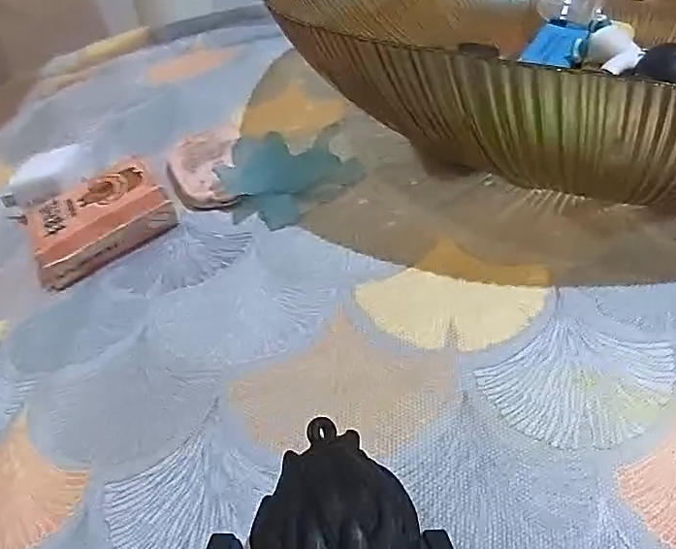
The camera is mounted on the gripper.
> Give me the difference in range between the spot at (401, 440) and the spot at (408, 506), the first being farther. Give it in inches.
~1.4 inches.
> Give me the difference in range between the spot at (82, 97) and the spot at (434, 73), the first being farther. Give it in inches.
~7.2 inches.
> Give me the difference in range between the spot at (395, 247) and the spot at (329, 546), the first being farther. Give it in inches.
~3.9 inches.
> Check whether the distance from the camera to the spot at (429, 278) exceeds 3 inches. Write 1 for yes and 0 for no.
1
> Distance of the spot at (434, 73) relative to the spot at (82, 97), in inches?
~10.2 inches.
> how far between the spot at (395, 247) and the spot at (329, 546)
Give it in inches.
~4.5 inches.
